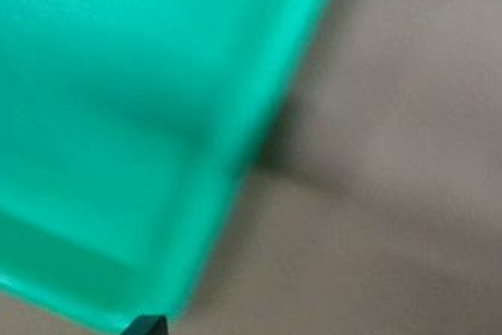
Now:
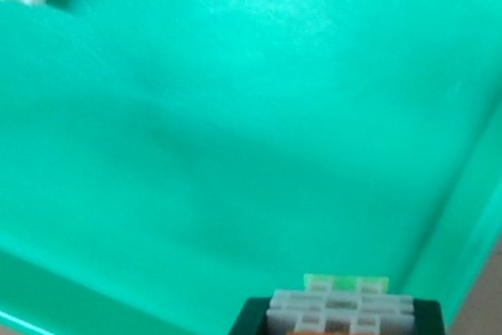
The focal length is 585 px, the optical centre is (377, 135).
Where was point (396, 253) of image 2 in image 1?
[199, 107]
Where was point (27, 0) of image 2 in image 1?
out of view
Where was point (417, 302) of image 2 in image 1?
on the gripper
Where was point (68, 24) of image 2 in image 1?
out of view
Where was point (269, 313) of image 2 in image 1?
on the gripper
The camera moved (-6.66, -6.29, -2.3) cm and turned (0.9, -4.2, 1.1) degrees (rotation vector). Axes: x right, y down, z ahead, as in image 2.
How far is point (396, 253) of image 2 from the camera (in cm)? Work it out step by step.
Match in image 1: (199, 107)
Lens distortion: small
Without the rotation = (199, 107) rotated by (-0.9, 4.2, -1.1) degrees = (245, 120)
Shift in x = 245 - 396 = -151 px
Pixels from centre = 245 - 377 = -132 px
Depth = (focal length * move right - pixels from centre * move ahead) / shift = (585 * (-6.66) - (-132) * (-2.3)) / (-151) = (-3896.1 - 303.6) / (-151) = -4199.7 / (-151) = 27.8 cm
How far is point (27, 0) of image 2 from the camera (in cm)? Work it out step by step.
Match in image 1: out of view, so can't triangulate
Depth: about 23.8 cm
